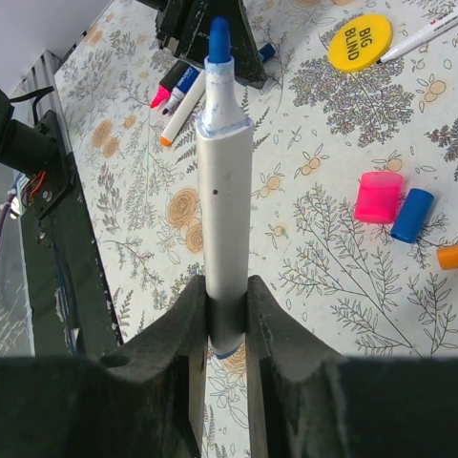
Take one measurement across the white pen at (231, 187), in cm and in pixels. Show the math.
Actual size ≈ 1.2 cm
Edge pixels: (200, 189), (250, 186)
Size in pixels = √((250 − 200)² + (189 − 186)²) = 50 px
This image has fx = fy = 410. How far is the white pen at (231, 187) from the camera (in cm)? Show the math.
Depth = focal length × actual size / size in pixels = 410 × 1.2 / 50 = 9.8 cm
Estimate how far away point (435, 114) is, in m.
0.270
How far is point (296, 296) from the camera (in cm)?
28.7
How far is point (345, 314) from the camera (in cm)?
26.2
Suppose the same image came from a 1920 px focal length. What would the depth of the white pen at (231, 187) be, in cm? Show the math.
Depth = focal length × actual size / size in pixels = 1920 × 1.2 / 50 = 46.1 cm
